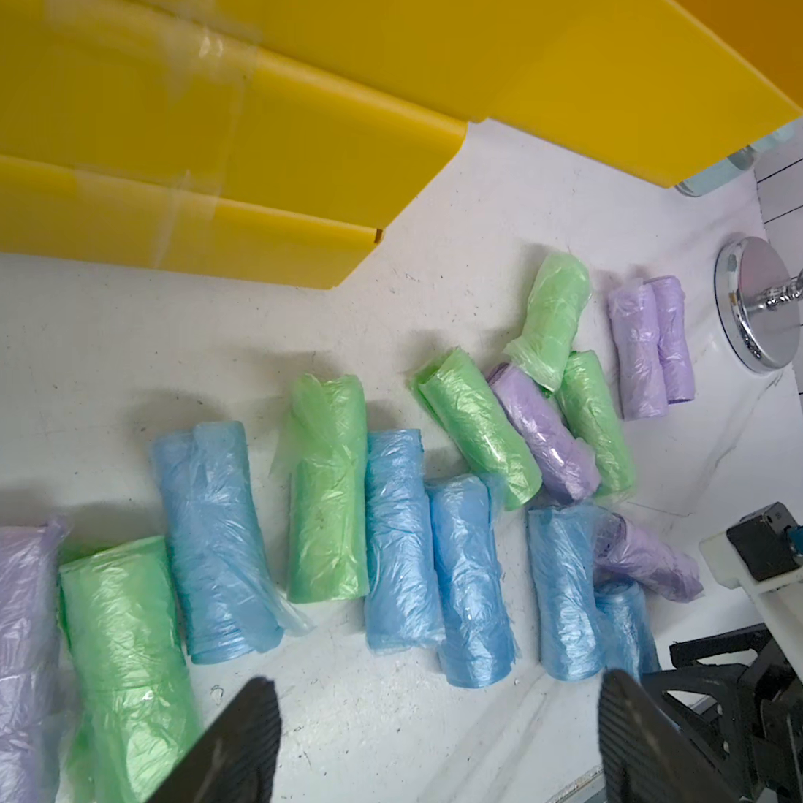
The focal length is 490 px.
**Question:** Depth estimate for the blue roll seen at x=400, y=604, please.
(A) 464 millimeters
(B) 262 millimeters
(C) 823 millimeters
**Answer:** (B)

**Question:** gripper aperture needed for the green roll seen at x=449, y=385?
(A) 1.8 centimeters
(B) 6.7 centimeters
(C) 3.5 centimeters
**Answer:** (C)

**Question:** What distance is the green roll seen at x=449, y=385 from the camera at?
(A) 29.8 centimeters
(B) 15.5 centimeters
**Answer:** (A)

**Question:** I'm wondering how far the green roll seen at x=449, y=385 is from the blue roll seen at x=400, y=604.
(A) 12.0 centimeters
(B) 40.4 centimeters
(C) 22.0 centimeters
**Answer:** (A)

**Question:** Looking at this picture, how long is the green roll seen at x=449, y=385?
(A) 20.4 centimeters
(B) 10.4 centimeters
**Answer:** (B)

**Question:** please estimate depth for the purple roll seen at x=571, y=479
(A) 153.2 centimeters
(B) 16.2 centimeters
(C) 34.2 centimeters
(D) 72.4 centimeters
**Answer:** (C)

